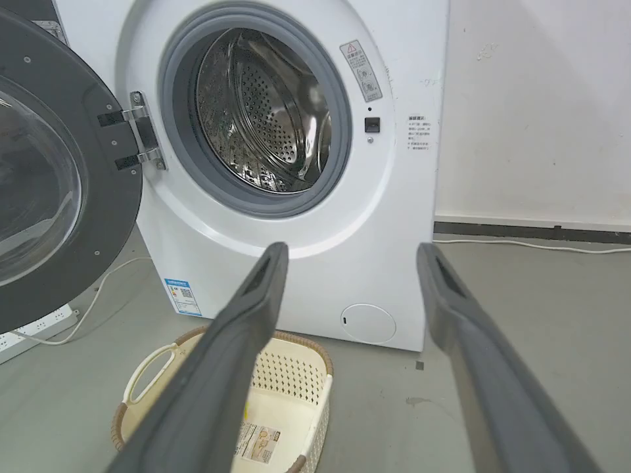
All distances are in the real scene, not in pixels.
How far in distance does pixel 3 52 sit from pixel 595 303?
120.0cm

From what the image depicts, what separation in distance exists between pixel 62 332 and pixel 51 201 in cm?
56.7

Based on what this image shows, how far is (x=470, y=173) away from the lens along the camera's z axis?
0.94 meters

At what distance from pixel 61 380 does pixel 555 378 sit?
1.05 metres

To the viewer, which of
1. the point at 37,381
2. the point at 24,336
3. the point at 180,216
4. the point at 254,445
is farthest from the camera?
the point at 24,336

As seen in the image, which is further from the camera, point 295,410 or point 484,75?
point 484,75

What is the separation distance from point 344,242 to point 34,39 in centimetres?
52.9

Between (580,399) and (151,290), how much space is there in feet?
3.57

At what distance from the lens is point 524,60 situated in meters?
0.76

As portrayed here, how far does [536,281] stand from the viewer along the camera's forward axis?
81.5 centimetres

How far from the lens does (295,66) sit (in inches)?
30.31

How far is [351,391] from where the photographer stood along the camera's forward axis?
63.3cm

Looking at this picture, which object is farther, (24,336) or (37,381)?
(24,336)

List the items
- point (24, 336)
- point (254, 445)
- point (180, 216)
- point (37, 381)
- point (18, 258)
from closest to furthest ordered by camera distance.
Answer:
1. point (18, 258)
2. point (254, 445)
3. point (180, 216)
4. point (37, 381)
5. point (24, 336)

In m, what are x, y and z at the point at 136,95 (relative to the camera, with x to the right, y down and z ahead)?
(-0.307, -0.243, 0.572)

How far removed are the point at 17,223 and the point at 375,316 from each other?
23.20 inches

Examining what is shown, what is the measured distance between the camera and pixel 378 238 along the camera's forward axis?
536 millimetres

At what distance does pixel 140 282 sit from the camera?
1052 mm

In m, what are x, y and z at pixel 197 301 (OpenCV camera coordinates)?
(-0.278, 0.154, 0.791)

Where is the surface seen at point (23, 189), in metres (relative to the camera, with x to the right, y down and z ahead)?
(-0.410, -0.066, 0.473)

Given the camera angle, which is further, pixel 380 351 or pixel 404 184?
pixel 380 351

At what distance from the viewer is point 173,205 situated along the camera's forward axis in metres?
0.66

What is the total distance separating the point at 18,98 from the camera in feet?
1.37
